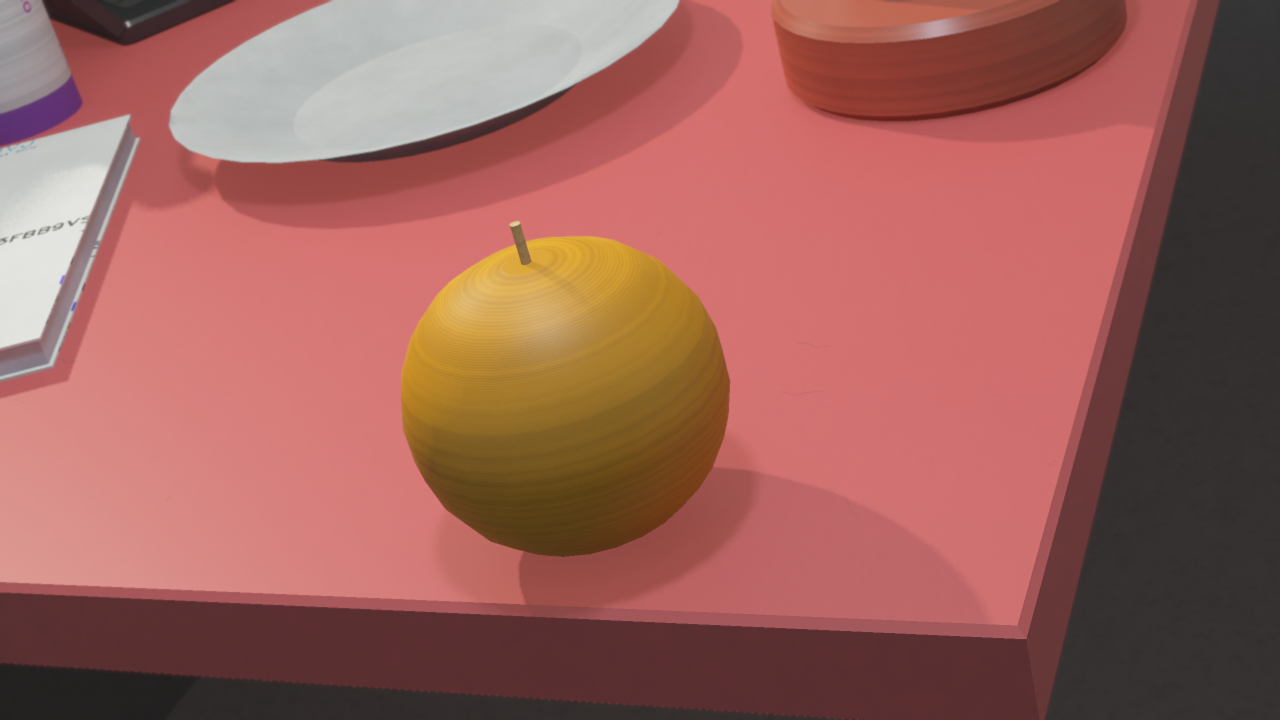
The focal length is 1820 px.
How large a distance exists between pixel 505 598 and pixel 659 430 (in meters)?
0.062

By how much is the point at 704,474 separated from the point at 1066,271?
0.464 feet

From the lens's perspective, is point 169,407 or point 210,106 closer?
point 169,407

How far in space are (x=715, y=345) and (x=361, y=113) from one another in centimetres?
36.3

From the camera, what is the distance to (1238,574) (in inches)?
51.61

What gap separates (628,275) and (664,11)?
325mm

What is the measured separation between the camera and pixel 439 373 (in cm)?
41.4

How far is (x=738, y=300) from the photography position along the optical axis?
542 millimetres

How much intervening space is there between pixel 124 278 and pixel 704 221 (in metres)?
0.224

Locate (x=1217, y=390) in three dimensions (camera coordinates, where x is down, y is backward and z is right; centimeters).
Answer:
(2.5, -151.6, 48.1)

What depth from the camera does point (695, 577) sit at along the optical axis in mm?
428

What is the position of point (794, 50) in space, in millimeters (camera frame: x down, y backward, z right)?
(-109, -643, 55)

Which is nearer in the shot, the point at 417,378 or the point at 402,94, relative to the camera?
the point at 417,378

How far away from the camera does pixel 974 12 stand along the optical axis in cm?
60.2

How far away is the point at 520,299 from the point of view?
0.412 meters

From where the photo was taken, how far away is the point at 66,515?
0.525 metres

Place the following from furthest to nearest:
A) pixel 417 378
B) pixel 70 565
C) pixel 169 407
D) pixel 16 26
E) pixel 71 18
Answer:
pixel 71 18, pixel 16 26, pixel 169 407, pixel 70 565, pixel 417 378

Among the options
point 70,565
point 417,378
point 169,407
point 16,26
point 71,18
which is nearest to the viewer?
point 417,378

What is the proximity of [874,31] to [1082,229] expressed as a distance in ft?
0.395

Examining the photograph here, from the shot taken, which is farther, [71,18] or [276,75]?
[71,18]

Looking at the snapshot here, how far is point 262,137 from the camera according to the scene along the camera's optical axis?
2.430ft

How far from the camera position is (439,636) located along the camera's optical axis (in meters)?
0.448

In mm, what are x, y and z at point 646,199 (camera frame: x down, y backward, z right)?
(-55, -621, 2)
